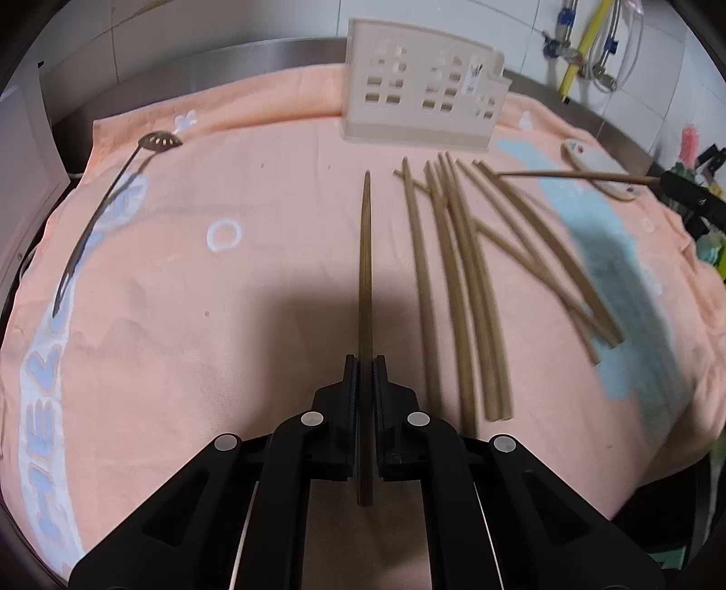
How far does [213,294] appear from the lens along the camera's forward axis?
0.145 m

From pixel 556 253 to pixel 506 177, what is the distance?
120 mm

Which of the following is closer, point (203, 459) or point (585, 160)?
point (203, 459)

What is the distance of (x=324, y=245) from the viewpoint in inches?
6.91

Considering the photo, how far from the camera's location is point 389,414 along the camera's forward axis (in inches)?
3.15

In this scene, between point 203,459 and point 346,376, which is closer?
point 203,459

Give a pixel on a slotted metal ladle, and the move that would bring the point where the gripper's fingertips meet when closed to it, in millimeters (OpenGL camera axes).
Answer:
(160, 140), offset (-239, 213, -93)

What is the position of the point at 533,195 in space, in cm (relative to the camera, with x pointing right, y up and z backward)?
(18.9, 11.0, -26.0)

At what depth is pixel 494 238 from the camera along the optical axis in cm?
19.6

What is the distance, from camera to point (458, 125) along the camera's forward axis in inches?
10.68

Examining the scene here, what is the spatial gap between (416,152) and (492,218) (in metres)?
0.118

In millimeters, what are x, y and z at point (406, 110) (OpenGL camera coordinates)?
(44, 195, -250)

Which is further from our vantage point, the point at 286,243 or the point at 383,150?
the point at 383,150

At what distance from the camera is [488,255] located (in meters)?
0.188

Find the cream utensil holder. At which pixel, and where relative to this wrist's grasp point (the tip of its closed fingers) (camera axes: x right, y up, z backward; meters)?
[422,86], offset (0.059, 0.248, -0.097)

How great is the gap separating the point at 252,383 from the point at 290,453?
0.224ft

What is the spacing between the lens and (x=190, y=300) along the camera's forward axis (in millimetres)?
141

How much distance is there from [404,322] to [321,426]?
0.280 feet

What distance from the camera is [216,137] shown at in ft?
0.850
